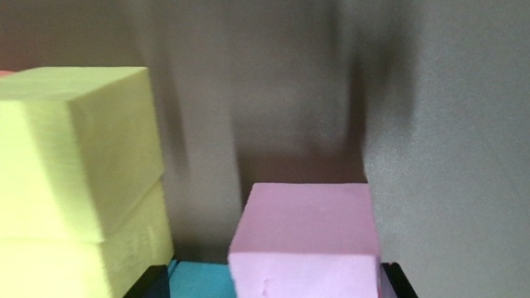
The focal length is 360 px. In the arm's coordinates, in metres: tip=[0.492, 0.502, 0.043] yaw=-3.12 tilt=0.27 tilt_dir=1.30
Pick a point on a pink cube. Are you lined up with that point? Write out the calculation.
Pink cube: at (303, 253)
Going straight down, the gripper lands at: (275, 267)
Error right in the image ~ 0.014 m
Error up in the image ~ 0.020 m
Image right, in the arm's axes = (cos(yaw), sin(yaw)) = (cos(-3.12), sin(-3.12)) = (-1.000, -0.022)
Image up, in the arm's axes = (-sin(yaw), cos(yaw)) = (0.022, -1.000)
Move = error right * image right + error up * image up = 0.014 * (-1.000, -0.022) + 0.020 * (0.022, -1.000) = (-0.014, -0.020) m
New position = tip + move = (0.492, 0.502) + (-0.014, -0.020) = (0.478, 0.482) m
Length of the move = sqrt((-0.014)**2 + (-0.020)**2) = 0.024 m
Lined up (within 0.02 m)? 0.024 >= 0.02, so no
